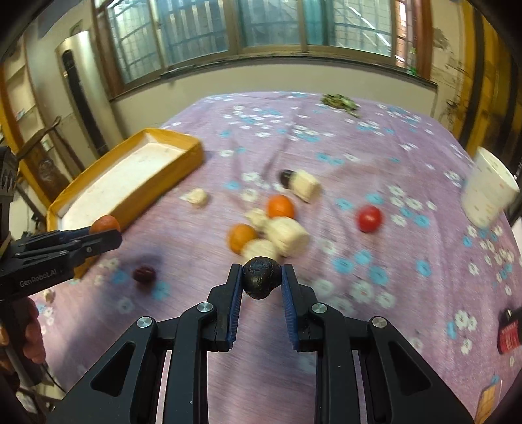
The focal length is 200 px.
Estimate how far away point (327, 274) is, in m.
0.18
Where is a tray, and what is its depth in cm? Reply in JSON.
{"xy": [183, 157], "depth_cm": 29.1}
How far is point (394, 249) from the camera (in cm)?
18.5
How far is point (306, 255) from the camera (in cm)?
19.5
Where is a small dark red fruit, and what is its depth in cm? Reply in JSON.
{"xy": [144, 275], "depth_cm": 18.6}
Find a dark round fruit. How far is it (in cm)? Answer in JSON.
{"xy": [262, 277], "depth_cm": 10.5}
